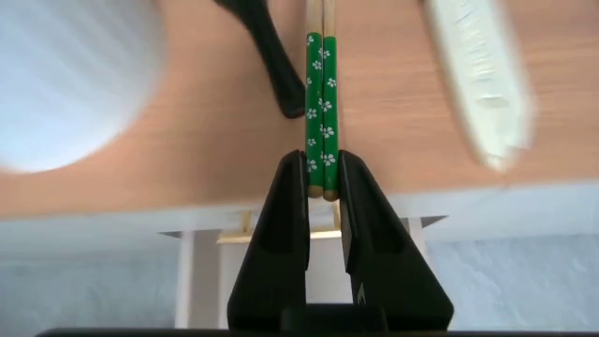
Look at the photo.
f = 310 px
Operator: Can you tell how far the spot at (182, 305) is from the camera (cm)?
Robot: 44.1 cm
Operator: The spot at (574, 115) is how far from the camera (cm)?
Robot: 18.2 cm
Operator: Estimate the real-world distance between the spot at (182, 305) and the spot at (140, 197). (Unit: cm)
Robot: 31.2 cm
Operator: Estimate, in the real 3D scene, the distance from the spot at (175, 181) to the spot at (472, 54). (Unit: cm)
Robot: 21.1 cm
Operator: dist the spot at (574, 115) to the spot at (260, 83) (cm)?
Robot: 19.8 cm
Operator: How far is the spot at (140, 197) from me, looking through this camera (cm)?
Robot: 19.5 cm
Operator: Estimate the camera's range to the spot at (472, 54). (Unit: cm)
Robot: 20.1 cm
